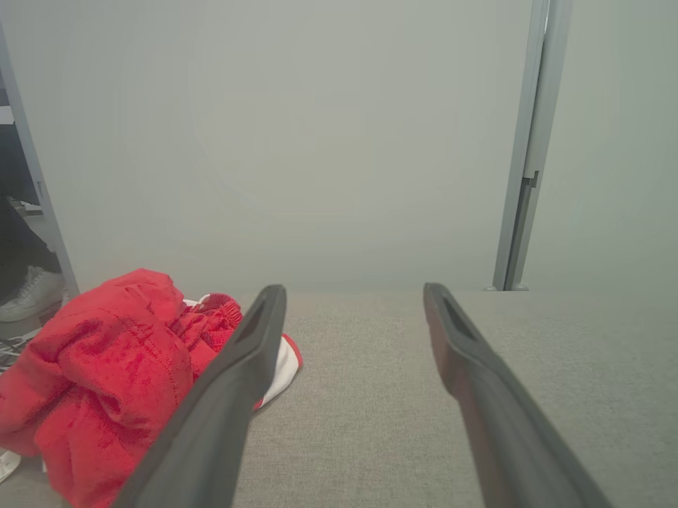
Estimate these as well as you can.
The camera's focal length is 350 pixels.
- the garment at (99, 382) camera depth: 20 cm.
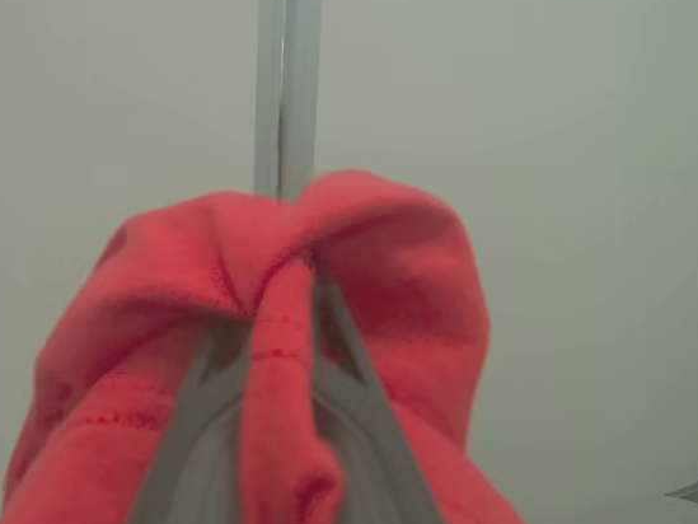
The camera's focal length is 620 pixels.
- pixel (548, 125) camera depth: 86 cm.
